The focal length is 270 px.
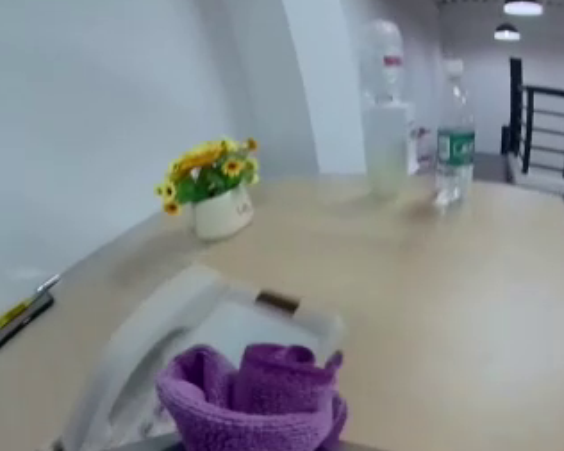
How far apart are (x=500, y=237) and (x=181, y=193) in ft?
1.649

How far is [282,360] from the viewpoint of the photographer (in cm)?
8.2

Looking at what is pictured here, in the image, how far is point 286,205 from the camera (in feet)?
1.942

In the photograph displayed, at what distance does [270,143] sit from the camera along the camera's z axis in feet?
3.991

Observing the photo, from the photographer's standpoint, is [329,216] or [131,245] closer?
[329,216]

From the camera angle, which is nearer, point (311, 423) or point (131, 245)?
point (311, 423)

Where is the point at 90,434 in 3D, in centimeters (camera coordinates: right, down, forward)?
(-13.9, 14.1, 12.4)

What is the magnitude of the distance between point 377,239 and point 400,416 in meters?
0.271

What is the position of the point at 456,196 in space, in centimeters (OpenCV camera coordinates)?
(31.1, -6.5, 46.2)

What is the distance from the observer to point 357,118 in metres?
1.442

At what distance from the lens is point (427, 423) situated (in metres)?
0.147

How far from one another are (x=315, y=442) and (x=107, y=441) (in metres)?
0.179

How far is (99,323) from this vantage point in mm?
346

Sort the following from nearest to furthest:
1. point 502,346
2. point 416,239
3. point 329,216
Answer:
point 502,346 < point 416,239 < point 329,216

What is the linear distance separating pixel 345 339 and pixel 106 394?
21.4 centimetres

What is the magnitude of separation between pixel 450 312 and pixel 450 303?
14 millimetres

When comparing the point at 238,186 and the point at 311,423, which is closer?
the point at 311,423

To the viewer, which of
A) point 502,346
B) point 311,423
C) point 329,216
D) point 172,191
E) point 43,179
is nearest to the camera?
point 311,423

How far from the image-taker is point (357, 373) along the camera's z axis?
0.660 ft

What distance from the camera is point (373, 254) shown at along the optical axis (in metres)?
0.365

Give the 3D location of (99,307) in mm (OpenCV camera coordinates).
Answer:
(-319, 127, 391)

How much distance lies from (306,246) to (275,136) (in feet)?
2.888

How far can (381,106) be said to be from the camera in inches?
61.54
